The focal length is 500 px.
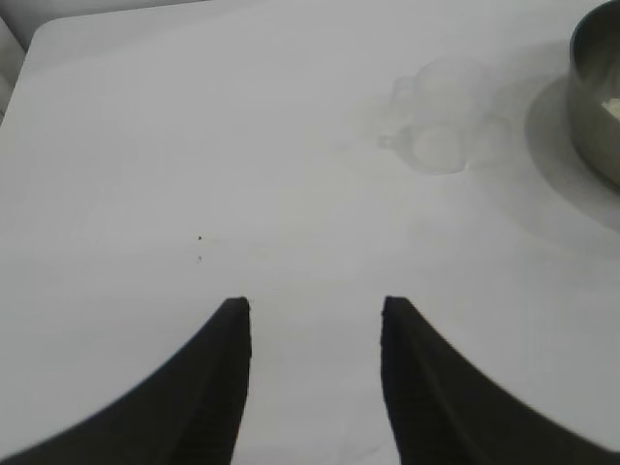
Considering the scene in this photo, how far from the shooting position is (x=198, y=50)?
569 mm

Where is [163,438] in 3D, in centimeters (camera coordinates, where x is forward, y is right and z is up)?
(6.6, -2.0, -2.8)

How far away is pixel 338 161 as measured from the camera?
46.3cm

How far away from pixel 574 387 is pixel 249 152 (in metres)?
0.326

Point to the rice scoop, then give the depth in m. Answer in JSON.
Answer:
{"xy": [442, 131], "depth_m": 0.475}

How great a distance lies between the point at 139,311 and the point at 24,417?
0.328 feet

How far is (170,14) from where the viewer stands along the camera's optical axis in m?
0.611

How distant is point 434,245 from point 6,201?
381 millimetres

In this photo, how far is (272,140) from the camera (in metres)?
0.483

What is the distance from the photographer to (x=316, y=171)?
45.7cm

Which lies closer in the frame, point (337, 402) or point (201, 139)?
point (337, 402)

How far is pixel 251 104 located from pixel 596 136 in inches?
12.34

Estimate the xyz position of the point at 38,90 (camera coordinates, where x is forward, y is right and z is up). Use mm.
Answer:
(542, -298, 139)

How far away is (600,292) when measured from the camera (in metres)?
0.369

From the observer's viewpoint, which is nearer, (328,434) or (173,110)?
(328,434)

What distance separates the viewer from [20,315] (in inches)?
15.46

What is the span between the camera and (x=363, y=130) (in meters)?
0.483

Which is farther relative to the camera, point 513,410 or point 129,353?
point 129,353

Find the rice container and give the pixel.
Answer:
(599,96)
